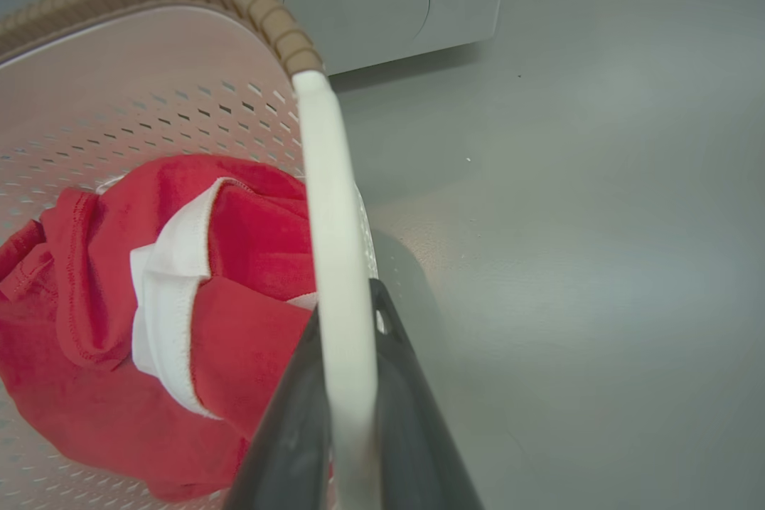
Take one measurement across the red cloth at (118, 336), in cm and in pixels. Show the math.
True size ≈ 20.0 cm
Edges: (63, 454), (203, 156)
Size in the image = √((203 - 63)² + (454 - 156)²) = 329 px
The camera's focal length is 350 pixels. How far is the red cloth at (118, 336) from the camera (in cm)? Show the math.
Distance = focal length × true size / size in the image = 350 × 20.0 / 329 = 21.3 cm
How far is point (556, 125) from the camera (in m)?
0.23
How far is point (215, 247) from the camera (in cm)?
15.6
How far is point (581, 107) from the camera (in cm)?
22.4
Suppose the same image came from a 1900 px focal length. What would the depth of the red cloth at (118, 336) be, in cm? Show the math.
Distance = focal length × true size / size in the image = 1900 × 20.0 / 329 = 115.5 cm
